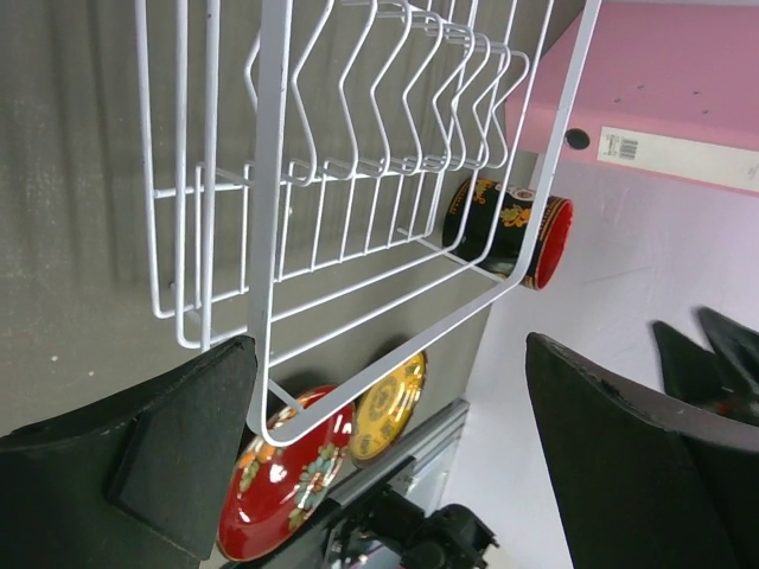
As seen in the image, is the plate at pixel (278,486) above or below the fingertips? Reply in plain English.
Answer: The plate at pixel (278,486) appears below the fingertips in the image.
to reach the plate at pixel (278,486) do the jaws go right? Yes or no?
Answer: no
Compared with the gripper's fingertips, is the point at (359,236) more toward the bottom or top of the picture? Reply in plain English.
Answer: The point at (359,236) is nearer the top of the picture than the gripper's fingertips.
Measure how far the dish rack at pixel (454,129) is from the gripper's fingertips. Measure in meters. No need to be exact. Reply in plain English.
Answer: From the fingertips, the distance to the dish rack at pixel (454,129) comes to 0.36 m.
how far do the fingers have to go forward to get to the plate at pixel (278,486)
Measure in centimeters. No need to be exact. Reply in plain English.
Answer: For the fingertips to be even with the plate at pixel (278,486), the arm must advance 4 cm.
